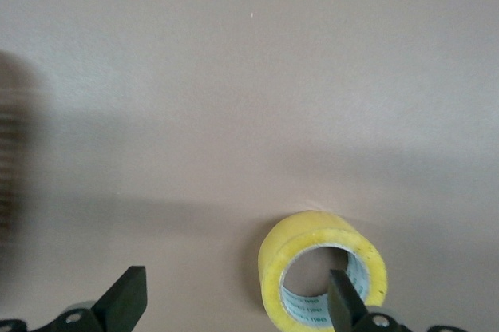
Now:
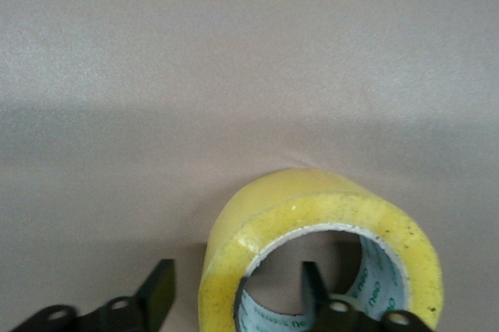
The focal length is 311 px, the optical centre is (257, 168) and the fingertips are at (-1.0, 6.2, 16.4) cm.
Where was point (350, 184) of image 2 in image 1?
[342, 223]
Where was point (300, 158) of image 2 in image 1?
[316, 205]
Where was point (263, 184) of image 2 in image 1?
[294, 221]
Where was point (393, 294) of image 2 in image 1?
[362, 283]
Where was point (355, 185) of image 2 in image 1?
[345, 224]
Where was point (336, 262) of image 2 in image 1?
[333, 260]
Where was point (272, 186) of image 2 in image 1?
[300, 222]
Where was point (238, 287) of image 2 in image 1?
[280, 283]
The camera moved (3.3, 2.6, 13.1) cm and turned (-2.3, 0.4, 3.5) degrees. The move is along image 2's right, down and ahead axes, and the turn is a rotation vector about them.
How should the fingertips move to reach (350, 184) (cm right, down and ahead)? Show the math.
Same point in image 1: (342, 223)
Lens distortion: small
Without the rotation = (342, 223) rotated by (2.3, -0.4, -3.5) degrees = (342, 205)
Disparity in y = 205 - 184 = 21 px
Pixels from centre = 205 - 168 = 37 px
Depth = (focal length * move down - pixels from centre * move ahead) / disparity = (311 * 2.6 - 37 * 13.1) / 21 = (808.6 - 484.7) / 21 = 323.9 / 21 = 15.4 cm
Right of the camera = (x - centre x) * depth / focal length = (350 - 257) * 15.4 / 311 = 4.6 cm
Down from the camera = (y - centre y) * depth / focal length = (184 - 168) * 15.4 / 311 = 0.8 cm
From the fingertips = (right, down, depth) - fingertips = (4.6, 0.8, 15.4) - (-1.0, 6.2, 16.4) = (5.6, -5.4, -1.0) cm
Between the fingers? no
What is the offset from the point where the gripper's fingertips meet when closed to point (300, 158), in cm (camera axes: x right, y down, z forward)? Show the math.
Same point in image 1: (316, 205)
Lens distortion: small
Without the rotation = (316, 205) rotated by (2.3, -0.4, -3.5) degrees = (315, 189)
Disparity in y = 189 - 158 = 31 px
Pixels from centre = 189 - 168 = 21 px
Depth = (focal length * move down - pixels from centre * move ahead) / disparity = (311 * 2.6 - 21 * 13.1) / 31 = (808.6 - 275.1) / 31 = 533.5 / 31 = 17.2 cm
Right of the camera = (x - centre x) * depth / focal length = (300 - 257) * 17.2 / 311 = 2.4 cm
Down from the camera = (y - centre y) * depth / focal length = (158 - 168) * 17.2 / 311 = -0.6 cm
From the fingertips = (right, down, depth) - fingertips = (2.4, -0.6, 17.2) - (-1.0, 6.2, 16.4) = (3.4, -6.8, 0.8) cm
Between the fingers? no
